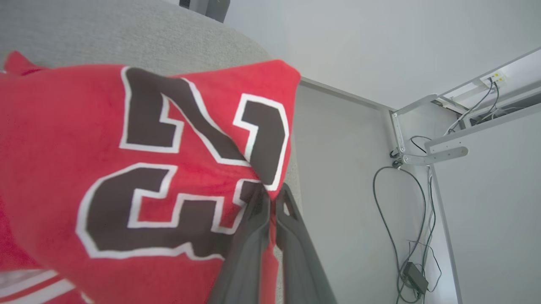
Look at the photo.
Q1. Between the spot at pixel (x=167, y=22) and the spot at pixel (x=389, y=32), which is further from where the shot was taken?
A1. The spot at pixel (x=389, y=32) sits farther back.

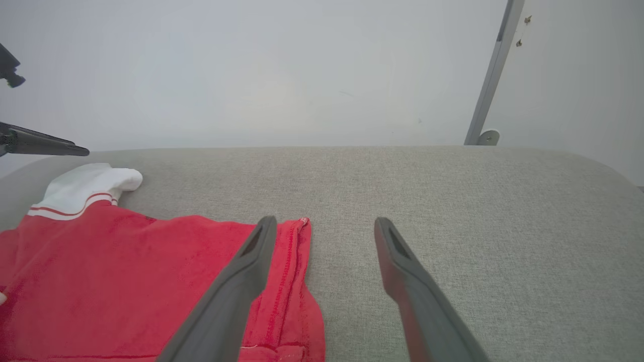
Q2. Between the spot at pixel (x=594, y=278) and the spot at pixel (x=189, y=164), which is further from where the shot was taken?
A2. The spot at pixel (x=189, y=164) sits farther back.

